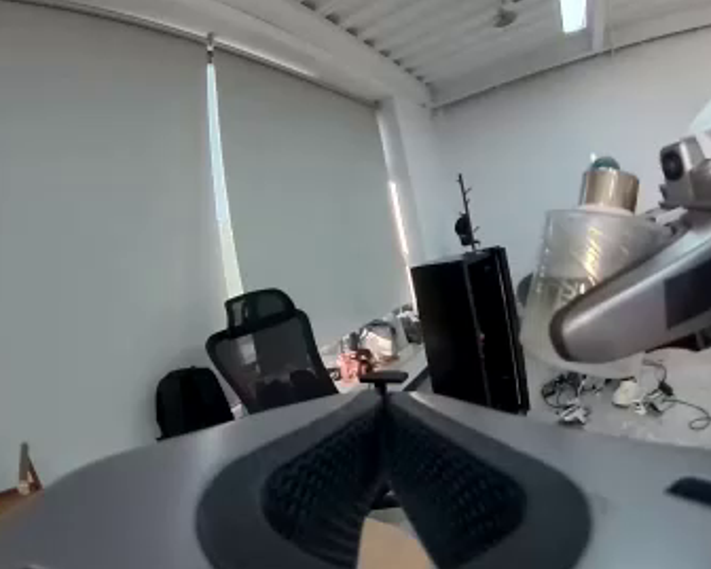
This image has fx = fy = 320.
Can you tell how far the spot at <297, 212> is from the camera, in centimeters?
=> 212.5 centimeters
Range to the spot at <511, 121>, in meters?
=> 3.244 meters
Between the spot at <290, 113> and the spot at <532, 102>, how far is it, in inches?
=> 113.6 inches
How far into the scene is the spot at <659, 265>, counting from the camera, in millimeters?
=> 91 millimeters
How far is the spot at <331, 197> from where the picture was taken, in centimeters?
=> 240.3 centimeters
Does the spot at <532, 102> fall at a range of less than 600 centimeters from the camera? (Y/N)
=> Y
